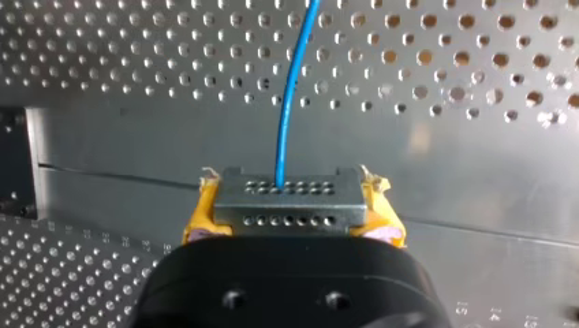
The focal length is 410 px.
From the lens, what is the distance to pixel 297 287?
7.7 cm

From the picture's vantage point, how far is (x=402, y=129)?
27.2 cm

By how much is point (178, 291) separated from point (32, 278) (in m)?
0.397

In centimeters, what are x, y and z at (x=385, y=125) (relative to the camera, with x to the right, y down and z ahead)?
(6.3, -3.4, 27.5)

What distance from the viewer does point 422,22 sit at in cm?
25.4

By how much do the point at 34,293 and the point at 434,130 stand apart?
1.272ft

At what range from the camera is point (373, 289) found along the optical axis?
0.077m

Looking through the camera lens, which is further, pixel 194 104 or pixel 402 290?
pixel 194 104

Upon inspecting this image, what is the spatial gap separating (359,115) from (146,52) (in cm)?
17.3

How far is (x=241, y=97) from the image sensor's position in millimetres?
305

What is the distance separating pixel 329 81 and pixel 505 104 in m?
0.110

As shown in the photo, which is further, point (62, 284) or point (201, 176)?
point (62, 284)

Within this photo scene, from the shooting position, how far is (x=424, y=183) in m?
0.275

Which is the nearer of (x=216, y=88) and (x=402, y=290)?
(x=402, y=290)

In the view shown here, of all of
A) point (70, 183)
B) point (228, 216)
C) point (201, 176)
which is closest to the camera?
point (228, 216)

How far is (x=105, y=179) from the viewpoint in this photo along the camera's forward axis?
363mm

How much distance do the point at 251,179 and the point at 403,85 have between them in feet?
0.572

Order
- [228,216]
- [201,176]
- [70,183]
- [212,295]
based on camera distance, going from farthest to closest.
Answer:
[70,183]
[201,176]
[228,216]
[212,295]

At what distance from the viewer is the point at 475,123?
25.6 centimetres

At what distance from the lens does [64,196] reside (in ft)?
1.237

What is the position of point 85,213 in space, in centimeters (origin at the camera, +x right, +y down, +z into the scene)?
(-18.6, 3.5, 37.4)

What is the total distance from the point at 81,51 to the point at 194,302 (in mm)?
335

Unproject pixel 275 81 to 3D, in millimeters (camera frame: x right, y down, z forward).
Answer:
(-11, -67, 293)
